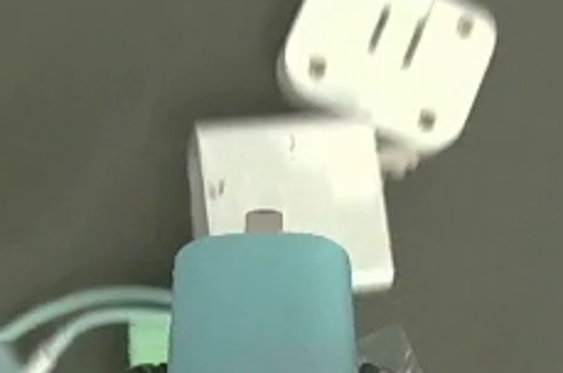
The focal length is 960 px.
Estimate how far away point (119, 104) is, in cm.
31.5
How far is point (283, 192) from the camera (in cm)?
29.1
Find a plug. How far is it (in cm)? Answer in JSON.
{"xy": [387, 50], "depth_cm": 31.7}
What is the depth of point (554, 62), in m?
0.345
